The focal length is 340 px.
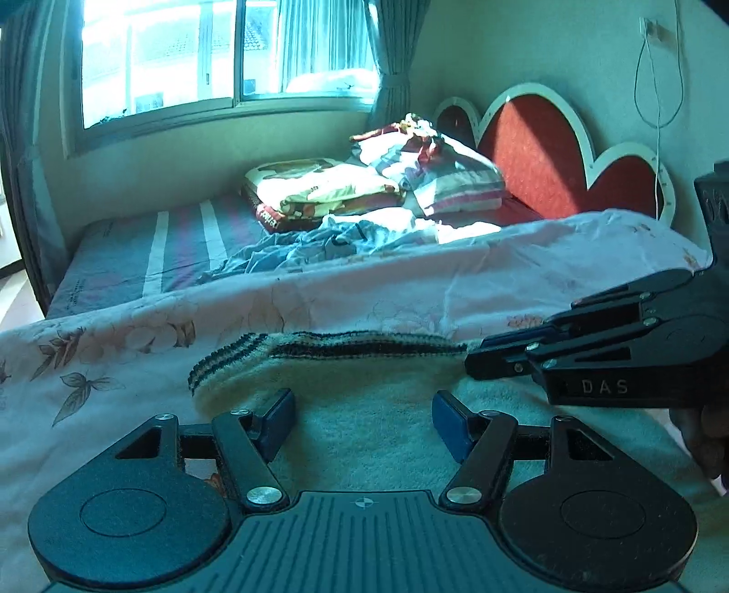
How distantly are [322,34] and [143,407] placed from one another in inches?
77.96

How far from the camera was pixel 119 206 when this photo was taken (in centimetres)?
121.9

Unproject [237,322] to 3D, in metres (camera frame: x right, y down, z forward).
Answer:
(-0.106, 0.006, 0.271)

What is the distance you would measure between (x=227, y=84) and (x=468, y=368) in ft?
5.787

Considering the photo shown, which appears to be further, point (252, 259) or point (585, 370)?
point (252, 259)

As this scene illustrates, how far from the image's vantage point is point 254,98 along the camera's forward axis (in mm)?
1352

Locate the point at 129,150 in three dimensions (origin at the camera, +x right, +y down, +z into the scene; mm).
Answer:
(-1056, -736, 1120)

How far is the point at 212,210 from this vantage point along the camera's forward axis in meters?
1.305

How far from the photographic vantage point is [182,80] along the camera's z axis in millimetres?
1210

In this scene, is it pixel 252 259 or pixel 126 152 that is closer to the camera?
pixel 252 259

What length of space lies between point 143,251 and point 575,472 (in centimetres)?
130.6

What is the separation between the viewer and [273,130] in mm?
1437

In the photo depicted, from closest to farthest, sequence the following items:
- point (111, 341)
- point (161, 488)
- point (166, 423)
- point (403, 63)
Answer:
point (161, 488) < point (166, 423) < point (111, 341) < point (403, 63)

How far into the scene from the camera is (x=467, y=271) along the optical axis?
373 millimetres

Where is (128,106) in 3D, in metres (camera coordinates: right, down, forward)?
(-1.172, -1.027, 1.137)

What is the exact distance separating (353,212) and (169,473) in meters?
1.158

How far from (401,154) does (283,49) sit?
0.935m

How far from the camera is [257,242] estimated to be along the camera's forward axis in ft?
3.456

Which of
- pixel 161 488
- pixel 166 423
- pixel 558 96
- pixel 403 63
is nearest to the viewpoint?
pixel 161 488

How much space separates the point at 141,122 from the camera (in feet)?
3.674

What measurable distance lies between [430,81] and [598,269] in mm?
1719

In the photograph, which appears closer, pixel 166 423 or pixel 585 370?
pixel 166 423

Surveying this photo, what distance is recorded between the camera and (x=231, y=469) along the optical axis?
0.070m
